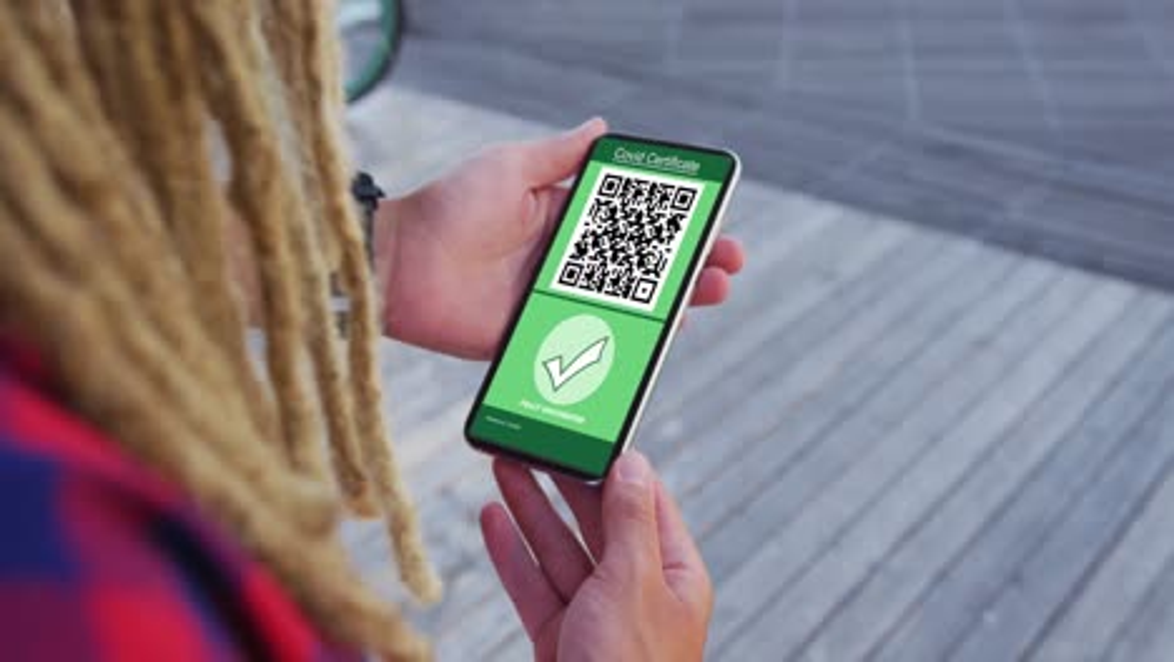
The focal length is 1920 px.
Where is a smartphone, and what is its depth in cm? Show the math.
Pixel: (603, 304)
Opposite edges: (528, 462), (683, 146)
Apparent span = √((683 − 528)² + (462 − 146)²) = 352 px
Physical span ≈ 14.0 cm
Depth = focal length × physical span / apparent span = 1920 × 14.0 / 352 = 76.4 cm
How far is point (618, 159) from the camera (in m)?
0.812
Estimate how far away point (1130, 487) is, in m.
1.111
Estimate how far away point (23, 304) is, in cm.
41.6
